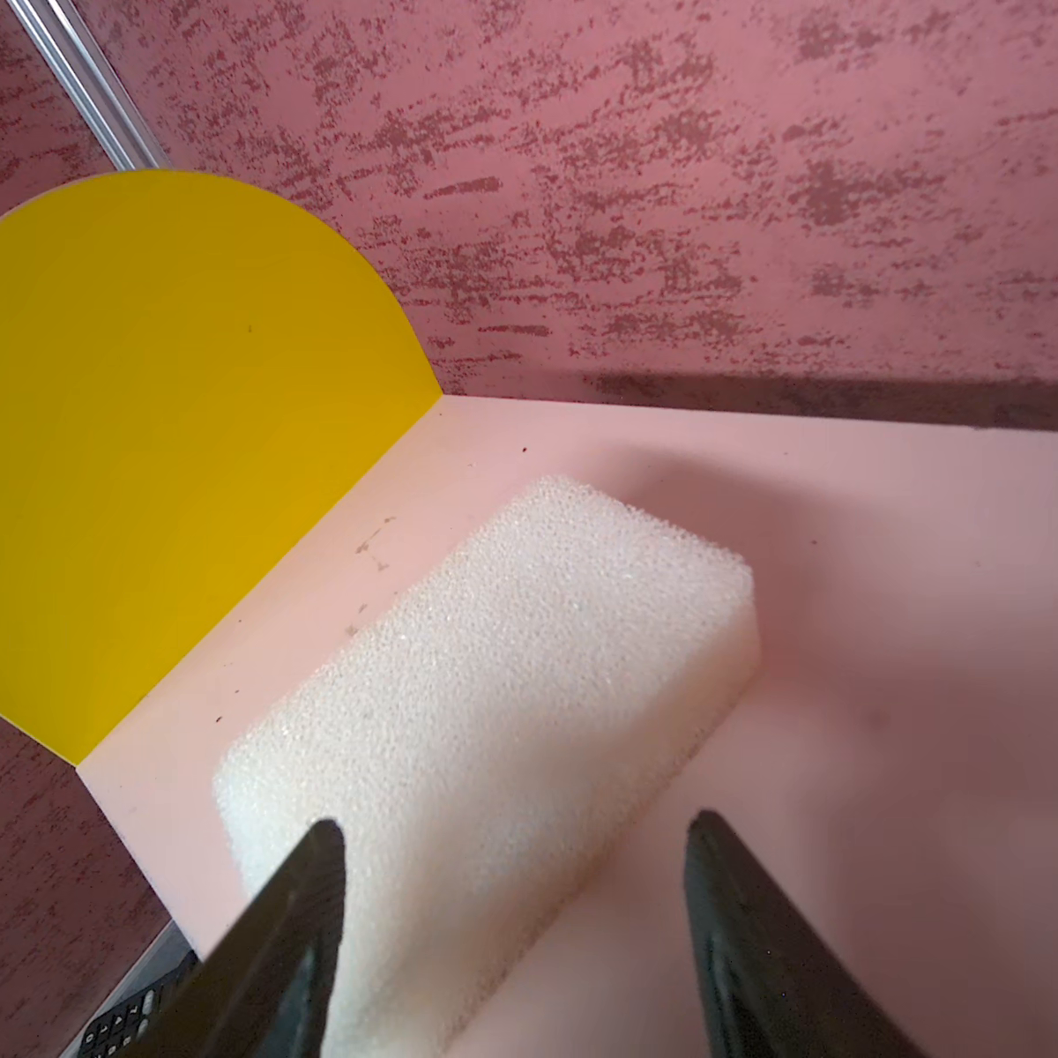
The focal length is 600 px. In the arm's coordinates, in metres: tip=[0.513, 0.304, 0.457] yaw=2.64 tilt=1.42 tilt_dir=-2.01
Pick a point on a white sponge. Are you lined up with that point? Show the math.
White sponge: pixel (495, 697)
Where the gripper would land, going straight down: (530, 896)
Gap right in the image ≈ -0.001 m
Gap up in the image ≈ 0.031 m
Image right, in the arm's axes = (cos(yaw), sin(yaw)) = (cos(2.64), sin(2.64)) = (-0.877, 0.481)
Image up, in the arm's axes = (-sin(yaw), cos(yaw)) = (-0.481, -0.877)
Move = gap right * image right + gap up * image up = -0.001 * (-0.877, 0.481) + 0.031 * (-0.481, -0.877) = (-0.014, -0.028) m
Target = tip + move = (0.513, 0.304) + (-0.014, -0.028) = (0.499, 0.276) m
Distance to move = sqrt((-0.014)^2 + (-0.028)^2) = 0.031 m
Lined up (within 0.02 m)? 0.031 >= 0.02, so no
